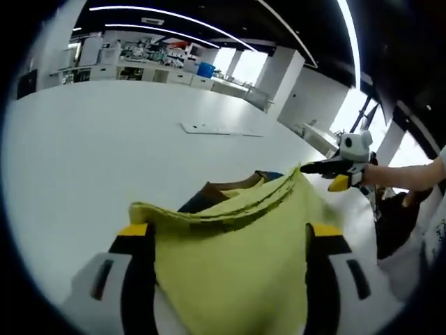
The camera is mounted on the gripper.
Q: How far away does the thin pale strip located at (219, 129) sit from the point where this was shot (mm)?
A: The camera is 402 mm from the thin pale strip located at (219, 129).
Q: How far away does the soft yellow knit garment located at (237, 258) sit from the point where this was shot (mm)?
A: The camera is 128 mm from the soft yellow knit garment located at (237, 258).
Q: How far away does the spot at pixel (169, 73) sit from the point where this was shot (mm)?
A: The camera is 1715 mm from the spot at pixel (169, 73).
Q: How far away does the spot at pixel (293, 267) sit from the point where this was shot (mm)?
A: The camera is 133 mm from the spot at pixel (293, 267).
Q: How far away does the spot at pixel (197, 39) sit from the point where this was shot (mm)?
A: The camera is 5040 mm from the spot at pixel (197, 39).
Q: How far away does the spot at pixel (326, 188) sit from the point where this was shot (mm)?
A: The camera is 370 mm from the spot at pixel (326, 188).
